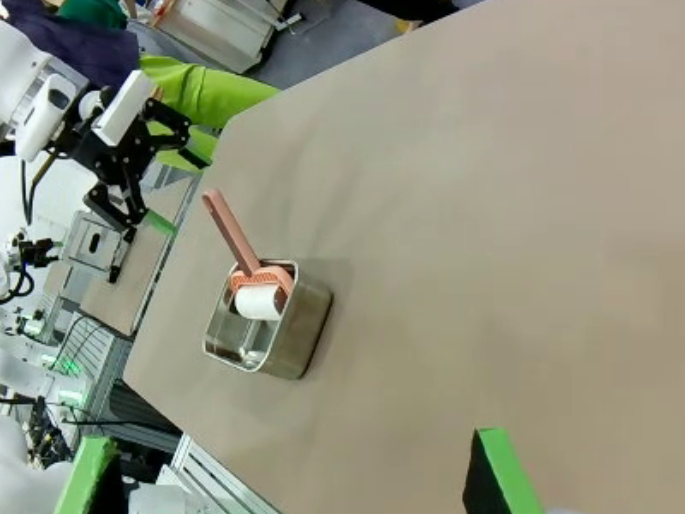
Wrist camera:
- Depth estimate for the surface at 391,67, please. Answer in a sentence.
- From the viewpoint of this photo, the surface at 391,67 is 79.5 centimetres away.
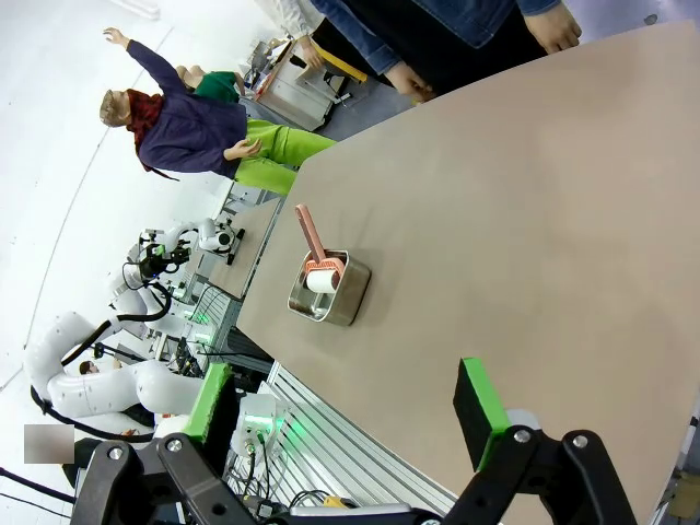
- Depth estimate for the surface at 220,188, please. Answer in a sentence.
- From the viewpoint of this photo, the surface at 220,188 is 452.6 centimetres away.
